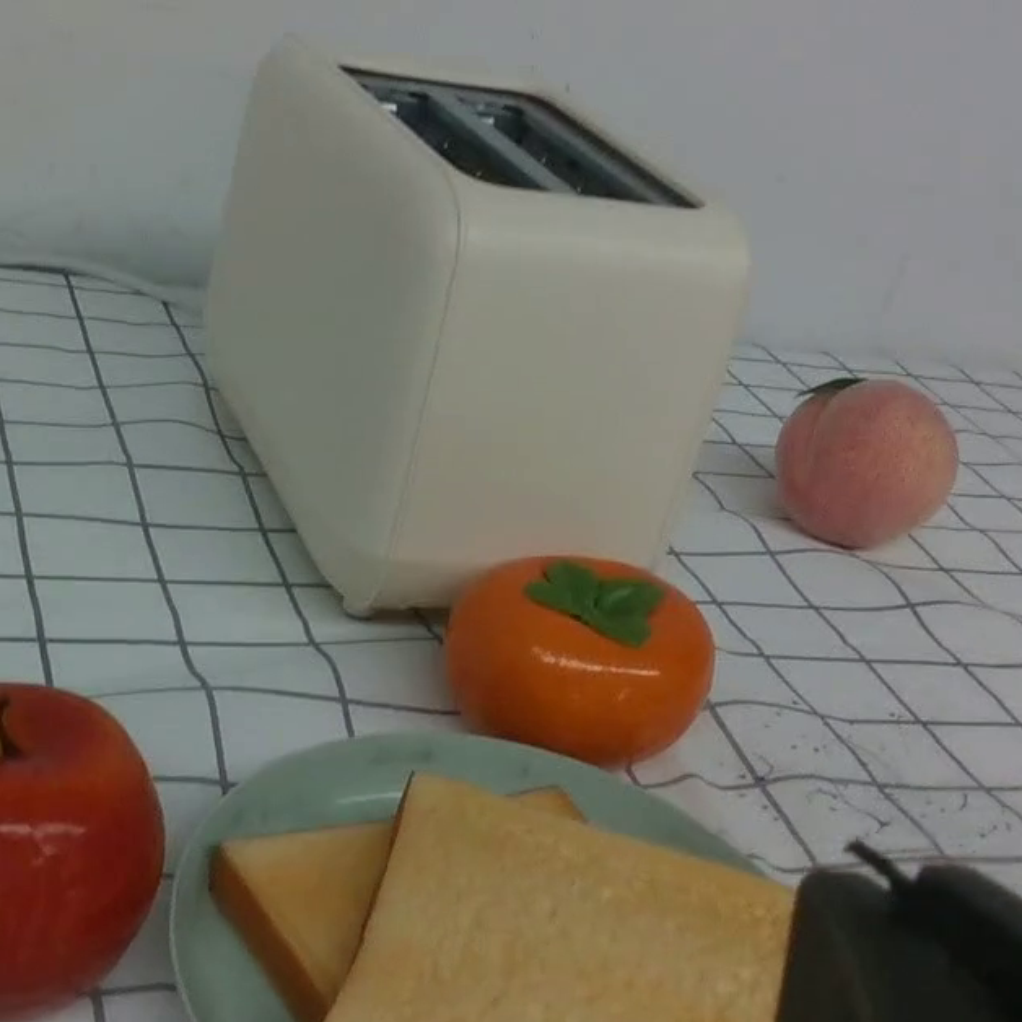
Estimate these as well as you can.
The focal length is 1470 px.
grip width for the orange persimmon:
3.4 inches.
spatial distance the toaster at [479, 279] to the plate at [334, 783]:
6.2 inches.
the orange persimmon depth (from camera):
18.1 inches.
